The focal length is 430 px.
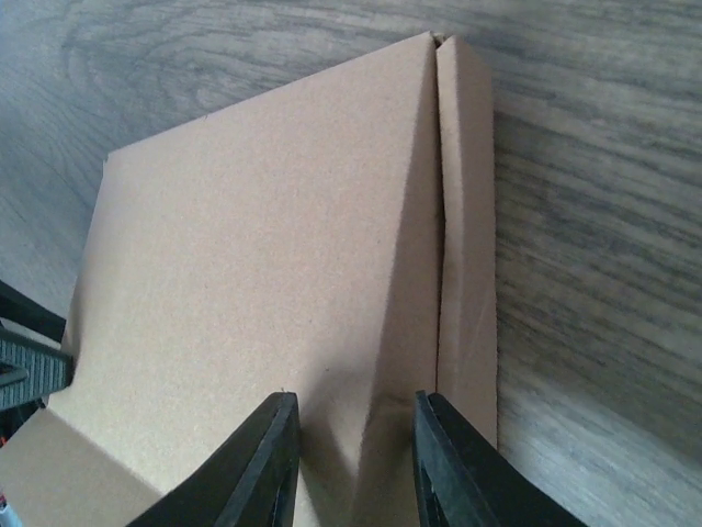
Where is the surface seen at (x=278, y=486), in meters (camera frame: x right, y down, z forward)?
(-0.013, 0.042, 0.080)

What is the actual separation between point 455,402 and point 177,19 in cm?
25.9

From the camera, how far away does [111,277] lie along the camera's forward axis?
0.191m

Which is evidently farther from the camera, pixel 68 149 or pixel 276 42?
pixel 68 149

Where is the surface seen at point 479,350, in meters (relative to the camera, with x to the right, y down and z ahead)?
(0.035, 0.024, 0.115)

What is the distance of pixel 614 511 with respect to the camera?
11.2 cm

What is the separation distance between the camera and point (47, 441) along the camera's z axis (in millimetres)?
185

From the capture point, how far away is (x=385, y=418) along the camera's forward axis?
0.302ft

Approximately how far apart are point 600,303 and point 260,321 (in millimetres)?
93

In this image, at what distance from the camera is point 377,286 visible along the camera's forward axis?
97mm

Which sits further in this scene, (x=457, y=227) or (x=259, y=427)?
(x=457, y=227)

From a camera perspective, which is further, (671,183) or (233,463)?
(671,183)

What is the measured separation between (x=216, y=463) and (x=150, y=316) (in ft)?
0.366

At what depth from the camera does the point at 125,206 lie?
200 mm

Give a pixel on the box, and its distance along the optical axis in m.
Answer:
(252,275), 0.127 m

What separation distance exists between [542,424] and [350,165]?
3.62 inches

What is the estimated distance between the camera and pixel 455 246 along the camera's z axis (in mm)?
107

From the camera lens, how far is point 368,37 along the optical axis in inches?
6.44
